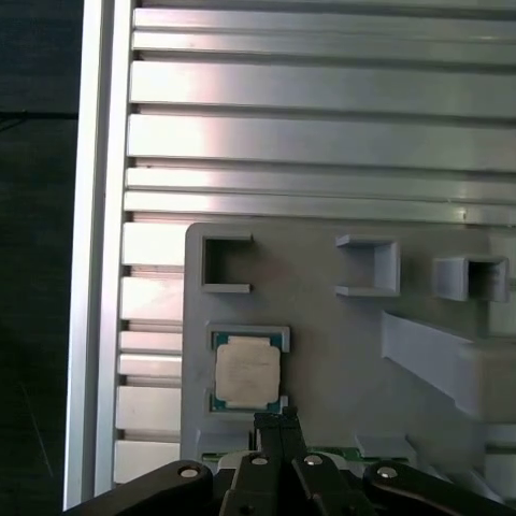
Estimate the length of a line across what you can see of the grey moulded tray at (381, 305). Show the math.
Real size ≈ 16.0 cm
Edges: (358, 450), (367, 223)
Size in the image = √((367 − 358)² + (450 − 223)²) = 227 px
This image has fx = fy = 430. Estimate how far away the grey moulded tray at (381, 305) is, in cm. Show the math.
Distance = focal length × real size / size in the image = 430 × 16.0 / 227 = 30.3 cm
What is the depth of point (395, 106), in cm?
31.2
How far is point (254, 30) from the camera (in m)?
0.315
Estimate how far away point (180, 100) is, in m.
0.314
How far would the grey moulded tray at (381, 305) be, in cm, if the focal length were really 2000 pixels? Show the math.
Distance = focal length × real size / size in the image = 2000 × 16.0 / 227 = 141.0 cm
